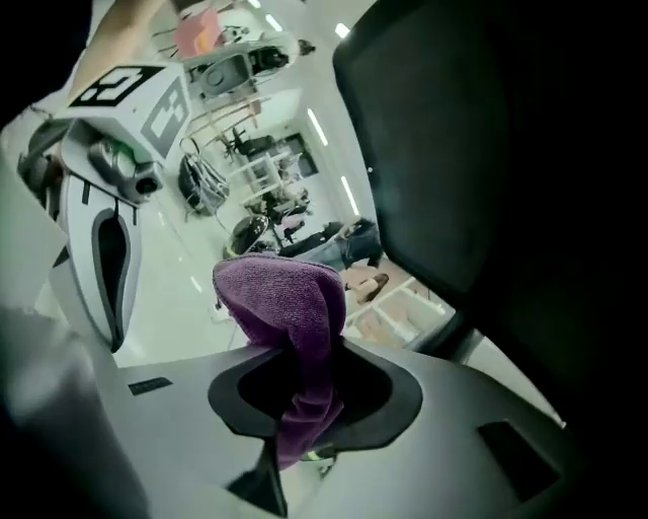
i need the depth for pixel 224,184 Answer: The camera sees pixel 224,184 at a depth of 0.938 m.
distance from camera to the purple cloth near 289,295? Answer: The estimated depth of the purple cloth near 289,295 from the camera is 0.094 m.
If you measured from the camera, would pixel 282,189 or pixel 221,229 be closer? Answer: Of pixel 282,189 and pixel 221,229, the lower depth value goes to pixel 221,229.
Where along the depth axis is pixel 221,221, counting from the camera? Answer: From the viewpoint of this photo, pixel 221,221 is 1.217 m away.
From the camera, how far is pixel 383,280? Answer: The distance between the lens and pixel 383,280 is 2.186 m.
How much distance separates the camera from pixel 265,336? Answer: The camera sees pixel 265,336 at a depth of 0.095 m.
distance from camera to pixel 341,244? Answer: The photo places pixel 341,244 at a depth of 1.673 m.
